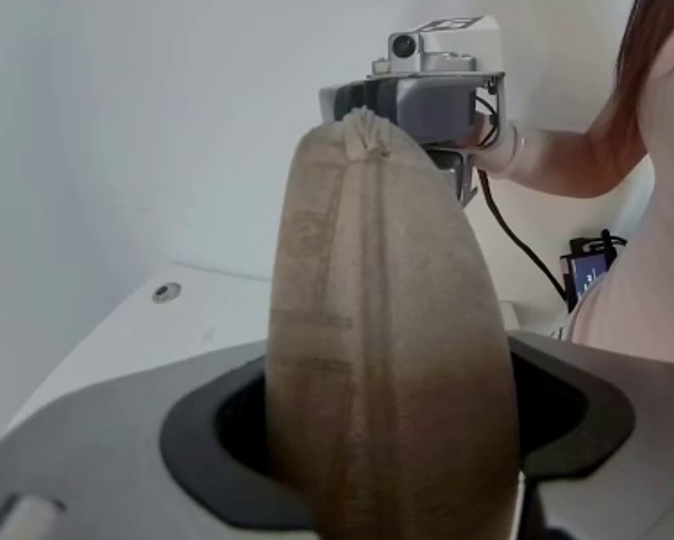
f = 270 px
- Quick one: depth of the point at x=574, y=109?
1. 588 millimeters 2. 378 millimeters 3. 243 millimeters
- 3. 243 millimeters
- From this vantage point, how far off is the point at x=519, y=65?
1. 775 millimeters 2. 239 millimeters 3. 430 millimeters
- 2. 239 millimeters
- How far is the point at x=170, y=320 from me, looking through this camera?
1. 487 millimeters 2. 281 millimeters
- 1. 487 millimeters
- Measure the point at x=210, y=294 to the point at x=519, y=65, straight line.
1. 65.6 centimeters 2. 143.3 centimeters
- 1. 65.6 centimeters
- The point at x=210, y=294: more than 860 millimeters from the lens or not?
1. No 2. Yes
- 1. No
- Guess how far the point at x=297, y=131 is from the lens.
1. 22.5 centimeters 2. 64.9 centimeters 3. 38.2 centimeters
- 3. 38.2 centimeters
